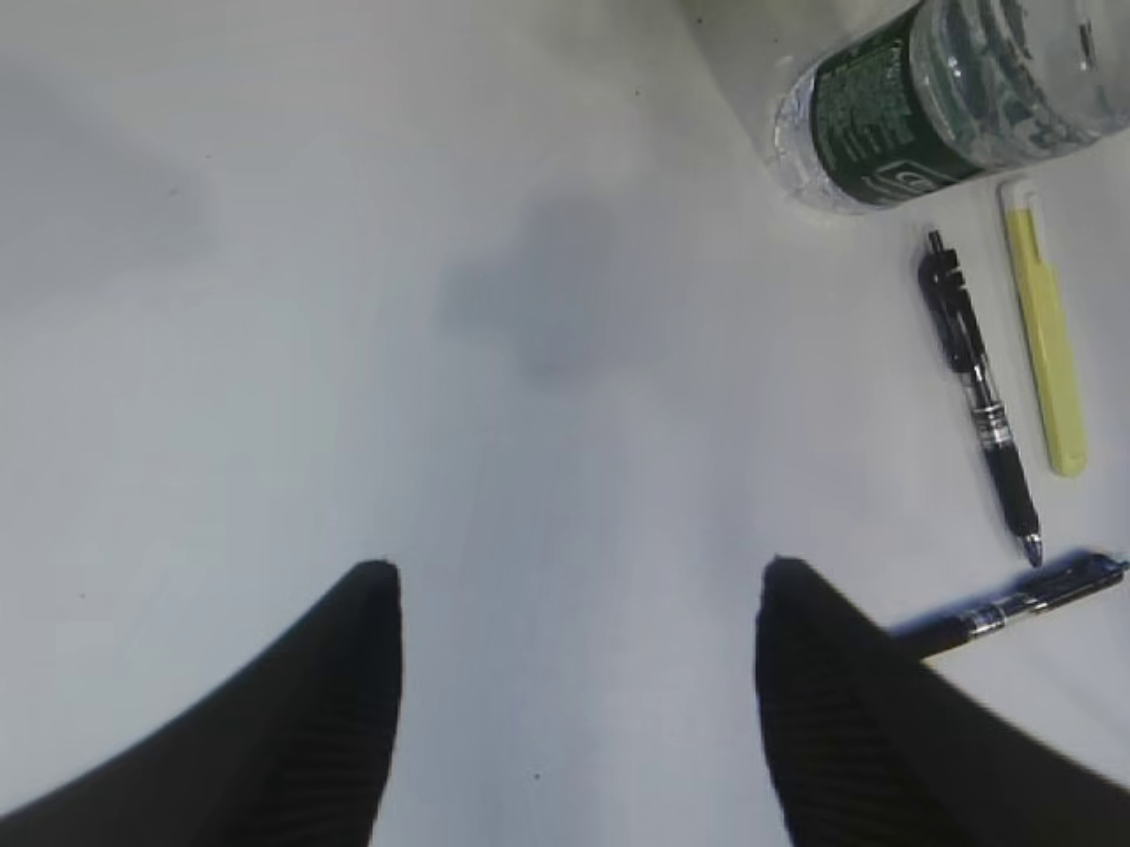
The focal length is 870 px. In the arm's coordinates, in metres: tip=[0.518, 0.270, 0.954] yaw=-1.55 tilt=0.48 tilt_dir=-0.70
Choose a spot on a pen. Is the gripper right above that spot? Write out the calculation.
Pen: at (980, 415)
Spot straight below the gripper: (400, 483)
Gap right in the picture ≈ 0.233 m
Gap up in the picture ≈ 0.022 m
Picture right, in the arm's axes = (cos(yaw), sin(yaw)) = (cos(-1.55), sin(-1.55)) = (0.021, -1.000)
Picture up, in the arm's axes = (-sin(yaw), cos(yaw)) = (1.000, 0.021)
Move = gap right × picture right + gap up × picture up = 0.233 × (0.021, -1.000) + 0.022 × (1.000, 0.021) = (0.027, -0.233) m
Goal = tip + move = (0.518, 0.270) + (0.027, -0.233) = (0.545, 0.037) m
Distance to move = √(0.027² + (-0.233)²) = 0.235 m
Lined up (within 0.02 m)? 0.235 ≥ 0.02, so no
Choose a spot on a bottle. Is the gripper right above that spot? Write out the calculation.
Bottle: at (917, 104)
Spot straight below the gripper: (400, 483)
Gap right in the picture ≈ 0.137 m
Gap up in the picture ≈ 0.115 m
Picture right, in the arm's axes = (cos(yaw), sin(yaw)) = (cos(-1.55), sin(-1.55)) = (0.021, -1.000)
Picture up, in the arm's axes = (-sin(yaw), cos(yaw)) = (1.000, 0.021)
Move = gap right × picture right + gap up × picture up = 0.137 × (0.021, -1.000) + 0.115 × (1.000, 0.021) = (0.118, -0.135) m
Goal = tip + move = (0.518, 0.270) + (0.118, -0.135) = (0.636, 0.135) m
Distance to move = √(0.118² + (-0.135)²) = 0.179 m
Lined up (within 0.02 m)? 0.179 ≥ 0.02, so no
